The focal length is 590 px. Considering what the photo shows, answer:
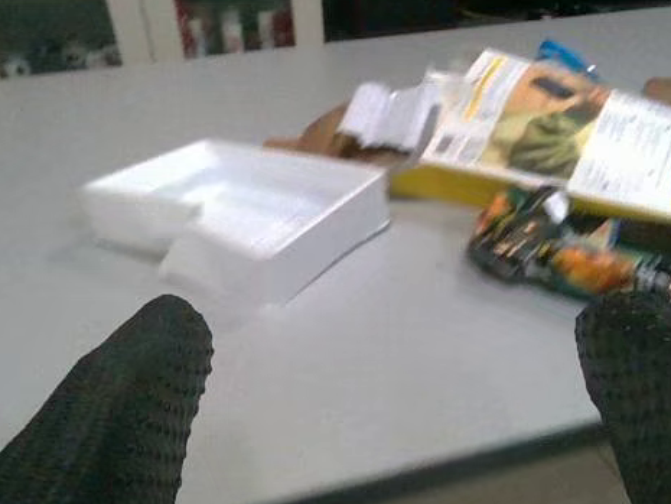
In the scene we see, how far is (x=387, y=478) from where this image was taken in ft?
0.642

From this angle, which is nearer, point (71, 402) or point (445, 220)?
point (71, 402)

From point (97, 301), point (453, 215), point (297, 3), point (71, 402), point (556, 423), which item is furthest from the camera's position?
point (297, 3)

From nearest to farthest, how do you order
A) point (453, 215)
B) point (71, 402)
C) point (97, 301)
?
1. point (71, 402)
2. point (97, 301)
3. point (453, 215)

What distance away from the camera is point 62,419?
6.4cm

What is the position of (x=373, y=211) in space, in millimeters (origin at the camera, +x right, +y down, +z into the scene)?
(20, -21, 319)

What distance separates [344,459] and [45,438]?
0.150m

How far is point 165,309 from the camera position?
0.091m

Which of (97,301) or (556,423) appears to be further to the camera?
(97,301)

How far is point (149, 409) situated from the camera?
7.3cm

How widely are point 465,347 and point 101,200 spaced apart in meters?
0.223

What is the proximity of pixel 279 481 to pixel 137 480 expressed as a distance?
13.2cm

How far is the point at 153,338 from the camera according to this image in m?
0.081

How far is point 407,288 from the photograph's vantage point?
283 millimetres

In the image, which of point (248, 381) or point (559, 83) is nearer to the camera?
point (248, 381)

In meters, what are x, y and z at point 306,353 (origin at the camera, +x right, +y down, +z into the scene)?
(-0.012, 0.042, 0.242)

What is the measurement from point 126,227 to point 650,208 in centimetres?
27.9

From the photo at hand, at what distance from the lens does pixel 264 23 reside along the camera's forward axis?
1176 mm

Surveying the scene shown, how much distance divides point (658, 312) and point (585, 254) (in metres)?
0.209

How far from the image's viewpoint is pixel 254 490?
18.9cm

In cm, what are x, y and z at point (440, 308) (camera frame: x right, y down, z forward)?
(4.9, 2.6, 27.0)

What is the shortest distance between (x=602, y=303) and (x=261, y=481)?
13.6 cm

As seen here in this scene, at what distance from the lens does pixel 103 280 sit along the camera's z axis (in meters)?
0.284
